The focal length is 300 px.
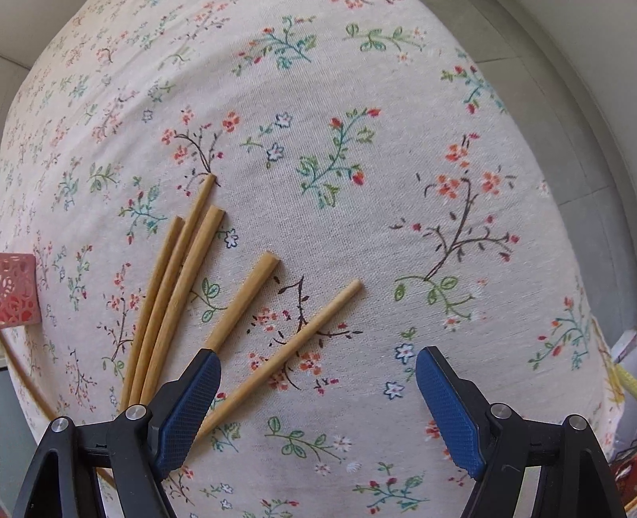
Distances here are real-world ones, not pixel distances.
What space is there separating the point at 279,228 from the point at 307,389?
7.6 centimetres

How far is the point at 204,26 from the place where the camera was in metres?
0.15

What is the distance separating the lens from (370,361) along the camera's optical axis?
4.94 inches

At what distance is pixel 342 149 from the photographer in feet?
0.41

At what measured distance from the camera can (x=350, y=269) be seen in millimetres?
127

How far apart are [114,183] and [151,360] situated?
11.8 cm

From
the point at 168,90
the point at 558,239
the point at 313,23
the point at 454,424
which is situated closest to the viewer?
the point at 454,424

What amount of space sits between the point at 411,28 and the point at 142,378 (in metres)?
0.26

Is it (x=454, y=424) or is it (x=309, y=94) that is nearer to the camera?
(x=454, y=424)

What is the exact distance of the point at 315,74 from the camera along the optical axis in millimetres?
128

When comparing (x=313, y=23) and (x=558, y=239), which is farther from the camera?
(x=313, y=23)

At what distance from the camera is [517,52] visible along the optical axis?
0.37 meters

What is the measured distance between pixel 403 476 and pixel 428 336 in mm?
78

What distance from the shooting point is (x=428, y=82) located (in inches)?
4.54

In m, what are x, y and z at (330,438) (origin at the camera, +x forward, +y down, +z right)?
(0.130, 0.083, 0.005)

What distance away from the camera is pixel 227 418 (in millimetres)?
141

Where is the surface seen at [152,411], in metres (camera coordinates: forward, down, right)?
(0.059, 0.036, -0.042)
